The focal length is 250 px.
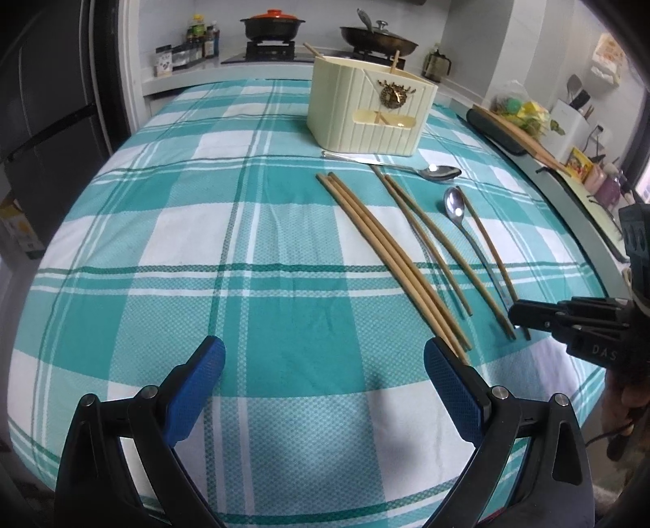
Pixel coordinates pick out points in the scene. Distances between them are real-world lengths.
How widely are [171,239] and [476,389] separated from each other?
0.23 metres

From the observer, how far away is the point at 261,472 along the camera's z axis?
3.94 inches

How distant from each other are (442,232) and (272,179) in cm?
18.9

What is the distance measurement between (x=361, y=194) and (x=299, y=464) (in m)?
0.24

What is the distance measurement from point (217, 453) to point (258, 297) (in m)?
0.11

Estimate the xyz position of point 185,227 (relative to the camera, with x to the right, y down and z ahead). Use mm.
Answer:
(-123, -37, 199)

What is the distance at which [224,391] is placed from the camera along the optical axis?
12.7 cm

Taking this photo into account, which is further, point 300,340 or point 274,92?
point 274,92

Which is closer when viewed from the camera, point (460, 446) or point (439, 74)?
point (460, 446)

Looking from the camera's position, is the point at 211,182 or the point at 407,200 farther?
the point at 407,200

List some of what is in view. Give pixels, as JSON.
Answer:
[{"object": "wooden cutting board", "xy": [524, 135]}, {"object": "dark lidded wok", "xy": [377, 35]}, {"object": "orange lid", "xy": [273, 15]}]

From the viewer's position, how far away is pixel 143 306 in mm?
148

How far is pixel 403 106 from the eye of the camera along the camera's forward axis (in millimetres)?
266

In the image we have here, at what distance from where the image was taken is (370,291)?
0.18 metres

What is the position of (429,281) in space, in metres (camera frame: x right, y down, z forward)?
(0.088, 0.010, 0.195)

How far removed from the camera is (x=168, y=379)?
71 millimetres

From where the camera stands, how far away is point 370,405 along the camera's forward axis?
0.13 meters

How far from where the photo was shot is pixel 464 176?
0.34 m
